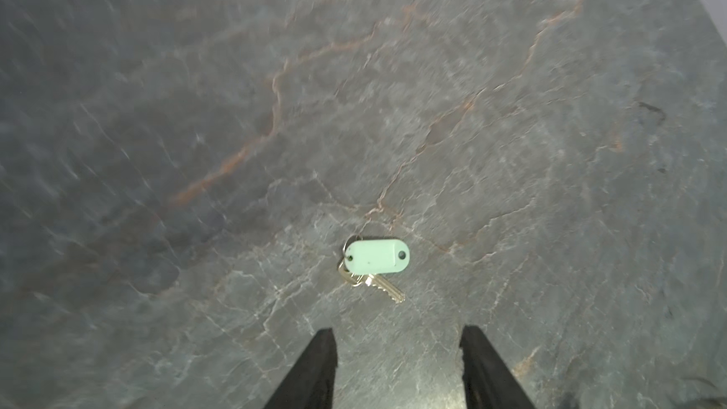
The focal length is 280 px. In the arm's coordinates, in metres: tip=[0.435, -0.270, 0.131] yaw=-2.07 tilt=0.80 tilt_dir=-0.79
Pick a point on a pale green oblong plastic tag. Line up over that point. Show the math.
Pale green oblong plastic tag: pixel (377, 256)
Going straight down, the gripper lands at: (348, 309)
Error right in the picture ≈ 0.019 m
Error up in the picture ≈ 0.033 m
Picture right, in the arm's axes = (cos(yaw), sin(yaw)) = (cos(-2.07), sin(-2.07)) = (-0.479, -0.878)
Picture up, in the arm's axes = (-sin(yaw), cos(yaw)) = (0.878, -0.479)
Move = error right * picture right + error up * picture up = 0.019 * (-0.479, -0.878) + 0.033 * (0.878, -0.479) = (0.020, -0.032) m
New position = tip + move = (0.435, -0.270) + (0.020, -0.032) = (0.455, -0.302) m
Length of the move = sqrt(0.020^2 + (-0.032)^2) = 0.038 m
Lined up already (within 0.02 m)? 0.038 >= 0.02, so no
